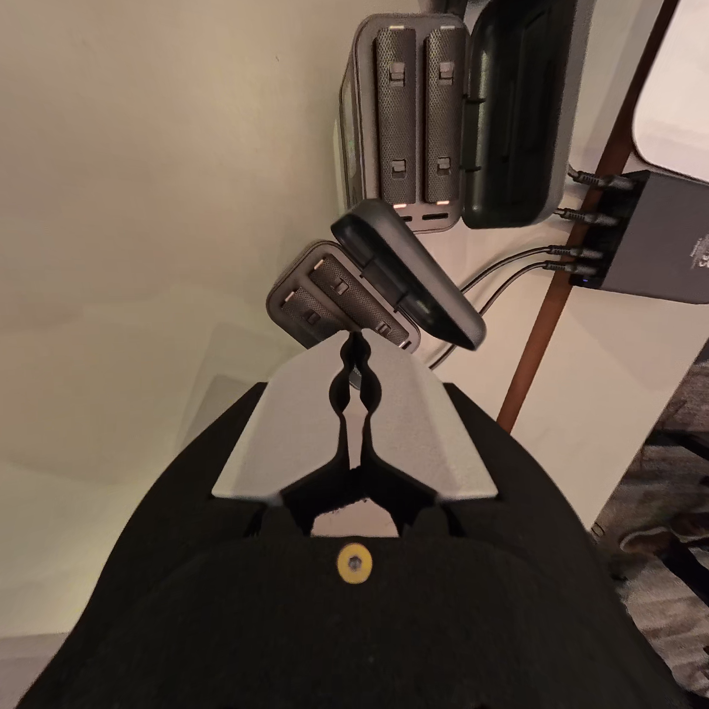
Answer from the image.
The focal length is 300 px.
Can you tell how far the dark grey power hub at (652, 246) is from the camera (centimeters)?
18.9
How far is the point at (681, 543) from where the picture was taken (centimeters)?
155.8
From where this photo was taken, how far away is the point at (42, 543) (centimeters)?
22.3
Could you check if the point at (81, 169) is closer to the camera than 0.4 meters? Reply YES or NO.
YES
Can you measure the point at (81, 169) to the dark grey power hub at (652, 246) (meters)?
0.328
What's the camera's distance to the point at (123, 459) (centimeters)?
20.9
